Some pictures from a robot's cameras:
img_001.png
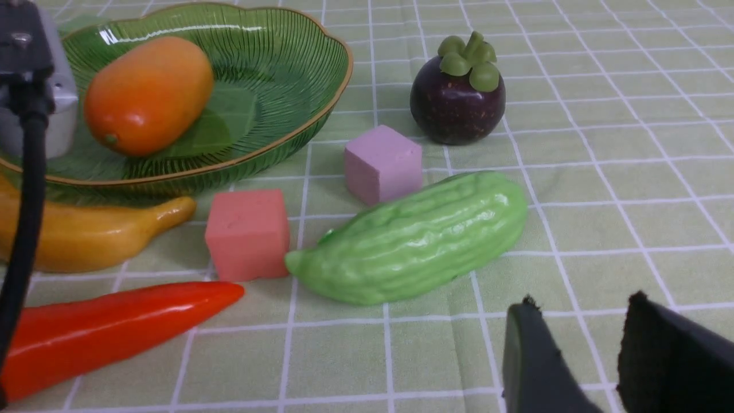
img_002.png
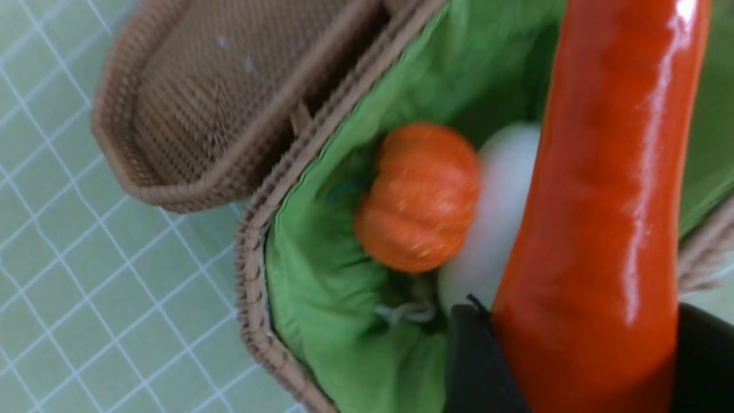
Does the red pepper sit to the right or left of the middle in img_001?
left
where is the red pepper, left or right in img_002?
right
